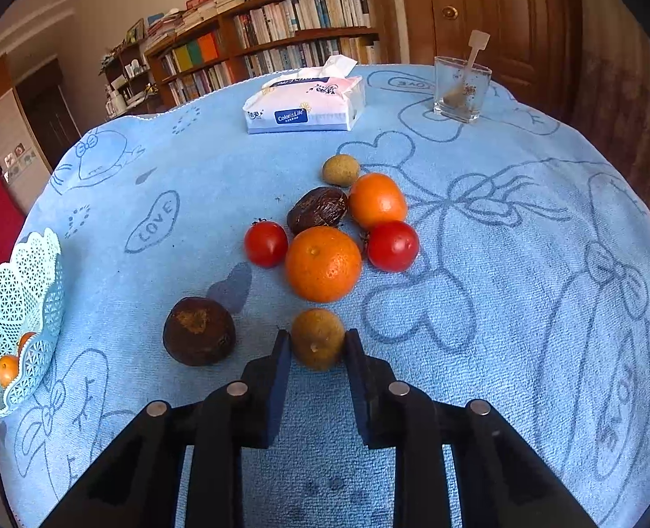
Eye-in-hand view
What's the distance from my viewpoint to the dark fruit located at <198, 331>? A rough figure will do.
5 inches
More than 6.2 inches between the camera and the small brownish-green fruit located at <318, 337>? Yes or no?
no
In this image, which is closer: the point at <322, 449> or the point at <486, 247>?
the point at <322, 449>
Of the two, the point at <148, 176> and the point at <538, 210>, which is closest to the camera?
the point at <538, 210>
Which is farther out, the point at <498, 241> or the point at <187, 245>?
the point at <187, 245>
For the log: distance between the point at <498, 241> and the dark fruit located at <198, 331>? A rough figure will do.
7 inches
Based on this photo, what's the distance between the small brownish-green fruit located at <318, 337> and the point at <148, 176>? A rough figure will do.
12 inches
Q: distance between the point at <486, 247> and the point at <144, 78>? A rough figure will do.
109 inches
